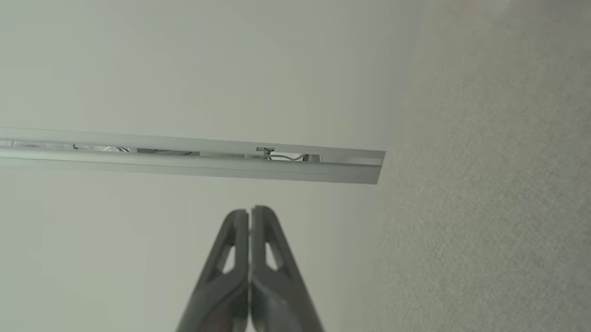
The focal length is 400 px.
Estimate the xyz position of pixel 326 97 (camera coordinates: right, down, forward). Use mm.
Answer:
(51, -117, 705)

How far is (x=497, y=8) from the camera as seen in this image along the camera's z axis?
0.886 ft

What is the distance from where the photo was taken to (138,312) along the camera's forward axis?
886 mm

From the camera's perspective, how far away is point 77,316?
88.1cm

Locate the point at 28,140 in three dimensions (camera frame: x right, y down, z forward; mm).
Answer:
(-489, -47, 684)

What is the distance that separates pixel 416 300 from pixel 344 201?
1.546 ft

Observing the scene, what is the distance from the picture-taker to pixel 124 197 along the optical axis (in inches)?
29.71

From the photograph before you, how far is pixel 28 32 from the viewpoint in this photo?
60.4 cm

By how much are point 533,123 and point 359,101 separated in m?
0.500

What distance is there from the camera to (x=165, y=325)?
2.973 feet

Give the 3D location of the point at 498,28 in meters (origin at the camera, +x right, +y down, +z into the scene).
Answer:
(0.124, -0.085, 0.265)

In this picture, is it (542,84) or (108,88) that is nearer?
(542,84)

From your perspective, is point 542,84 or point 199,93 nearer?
point 542,84

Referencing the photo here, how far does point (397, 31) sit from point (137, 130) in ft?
1.536

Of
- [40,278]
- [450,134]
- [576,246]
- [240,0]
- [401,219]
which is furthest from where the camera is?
[40,278]

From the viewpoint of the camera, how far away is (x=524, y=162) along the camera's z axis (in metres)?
0.226

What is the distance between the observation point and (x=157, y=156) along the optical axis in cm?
72.6

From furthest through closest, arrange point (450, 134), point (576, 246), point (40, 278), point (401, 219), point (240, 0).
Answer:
point (40, 278), point (240, 0), point (401, 219), point (450, 134), point (576, 246)

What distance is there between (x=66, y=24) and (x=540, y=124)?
2.146ft

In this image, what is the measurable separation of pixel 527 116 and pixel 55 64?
0.675 m

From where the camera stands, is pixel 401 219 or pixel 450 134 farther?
pixel 401 219

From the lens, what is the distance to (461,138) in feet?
0.960

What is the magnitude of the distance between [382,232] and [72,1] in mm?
567
